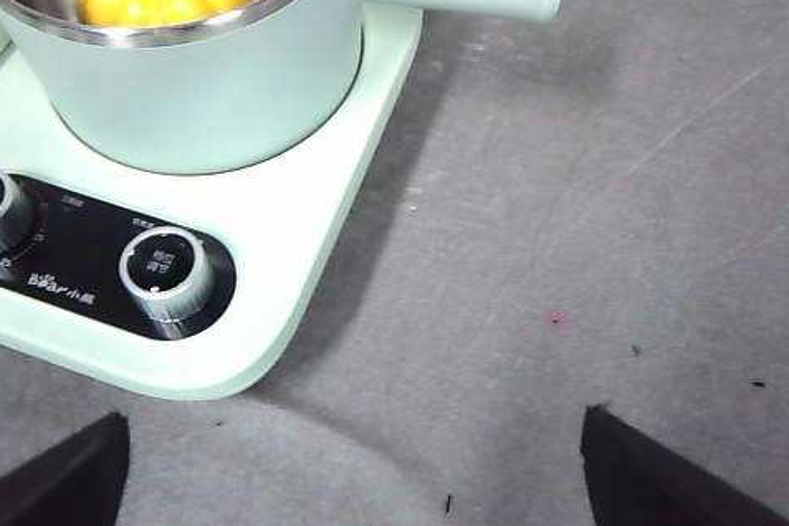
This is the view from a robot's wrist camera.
**Question:** Taking max over x of the image's centre point and the small steamer at <209, 58>, which would be picked, the object or the centre? Format: JSON
**Answer:** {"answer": "the centre"}

**Question:** If I add a logo on one half, which half keeps it off the small steamer at <209, 58>, right or left? Format: JSON
**Answer:** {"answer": "right"}

